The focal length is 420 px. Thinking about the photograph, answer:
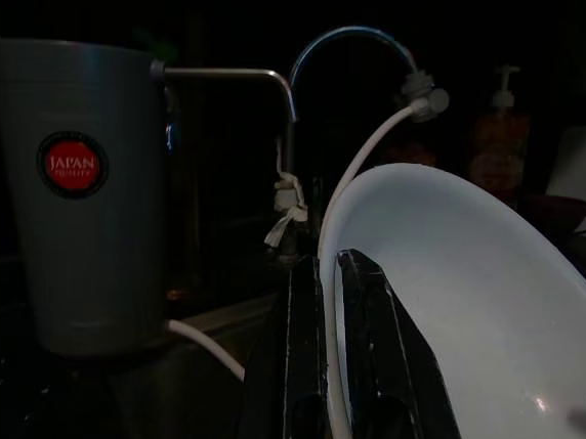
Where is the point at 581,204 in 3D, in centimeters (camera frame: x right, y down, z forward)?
(48.3, -2.6, 68.8)

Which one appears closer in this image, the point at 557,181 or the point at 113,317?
the point at 113,317

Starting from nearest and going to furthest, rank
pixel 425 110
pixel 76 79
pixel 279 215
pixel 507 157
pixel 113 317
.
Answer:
pixel 76 79
pixel 113 317
pixel 425 110
pixel 279 215
pixel 507 157

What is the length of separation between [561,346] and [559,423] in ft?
0.101

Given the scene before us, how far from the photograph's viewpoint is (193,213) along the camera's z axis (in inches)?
18.61

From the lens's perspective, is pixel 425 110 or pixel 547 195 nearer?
pixel 425 110

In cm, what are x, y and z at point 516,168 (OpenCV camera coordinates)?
(35.5, -8.2, 65.5)

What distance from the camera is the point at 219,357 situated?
1.447 ft

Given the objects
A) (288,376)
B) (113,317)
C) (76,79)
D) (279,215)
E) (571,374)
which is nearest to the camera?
(288,376)

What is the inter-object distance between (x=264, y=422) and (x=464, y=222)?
0.136 meters

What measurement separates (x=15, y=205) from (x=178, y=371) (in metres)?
0.216

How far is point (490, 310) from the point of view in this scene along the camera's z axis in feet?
0.579

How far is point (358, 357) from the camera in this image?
0.245 ft

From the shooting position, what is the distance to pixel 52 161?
1.031ft

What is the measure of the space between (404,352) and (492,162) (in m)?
0.667

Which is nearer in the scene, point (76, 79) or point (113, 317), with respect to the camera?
point (76, 79)

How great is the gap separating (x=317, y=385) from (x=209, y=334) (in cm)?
42.5

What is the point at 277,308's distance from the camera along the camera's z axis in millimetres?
83

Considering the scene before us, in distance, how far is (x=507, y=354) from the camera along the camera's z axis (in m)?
0.169

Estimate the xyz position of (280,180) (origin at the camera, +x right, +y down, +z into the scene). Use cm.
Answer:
(-1.7, -5.0, 53.4)

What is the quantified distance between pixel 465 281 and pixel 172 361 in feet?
1.116

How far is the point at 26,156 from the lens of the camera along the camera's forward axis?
1.028 ft

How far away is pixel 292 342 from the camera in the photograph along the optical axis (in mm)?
73
